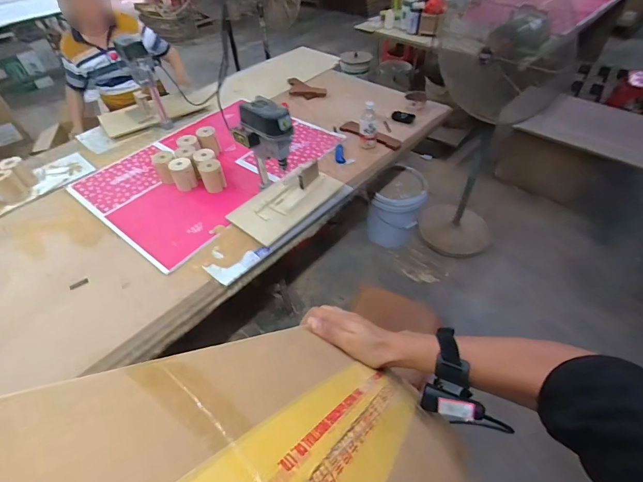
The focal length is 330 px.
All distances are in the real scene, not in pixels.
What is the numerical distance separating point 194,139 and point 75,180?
48.5 cm

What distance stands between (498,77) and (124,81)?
179.8cm

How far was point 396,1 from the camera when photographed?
2.121 metres

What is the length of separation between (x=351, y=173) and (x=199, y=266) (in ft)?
2.169

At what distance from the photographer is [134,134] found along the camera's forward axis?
1491 millimetres

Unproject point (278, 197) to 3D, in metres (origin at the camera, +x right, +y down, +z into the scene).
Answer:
(-0.149, -0.149, 1.138)

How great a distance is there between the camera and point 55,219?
1153 millimetres

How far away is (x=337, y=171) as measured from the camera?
4.264 ft

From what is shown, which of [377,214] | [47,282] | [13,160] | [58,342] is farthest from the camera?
[377,214]

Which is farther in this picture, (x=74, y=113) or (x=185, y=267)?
(x=74, y=113)

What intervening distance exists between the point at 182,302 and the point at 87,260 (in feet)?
1.214

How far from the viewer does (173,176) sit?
120.8 centimetres

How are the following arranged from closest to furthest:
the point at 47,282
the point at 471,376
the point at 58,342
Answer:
1. the point at 471,376
2. the point at 58,342
3. the point at 47,282

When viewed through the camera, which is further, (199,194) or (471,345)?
(199,194)

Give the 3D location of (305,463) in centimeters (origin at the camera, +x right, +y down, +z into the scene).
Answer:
(-1.0, 13.5, 20.0)

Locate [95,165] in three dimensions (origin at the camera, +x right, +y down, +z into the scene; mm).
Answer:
(-931, -312, 1359)

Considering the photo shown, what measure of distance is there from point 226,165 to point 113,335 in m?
0.744

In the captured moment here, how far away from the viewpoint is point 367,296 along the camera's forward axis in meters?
1.246

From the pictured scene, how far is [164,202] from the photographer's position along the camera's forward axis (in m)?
1.184

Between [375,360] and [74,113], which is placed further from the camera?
[74,113]

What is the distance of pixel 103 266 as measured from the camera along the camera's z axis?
1.007 meters

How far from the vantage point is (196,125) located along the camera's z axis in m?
1.533

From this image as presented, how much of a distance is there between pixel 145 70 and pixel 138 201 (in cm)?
58.3
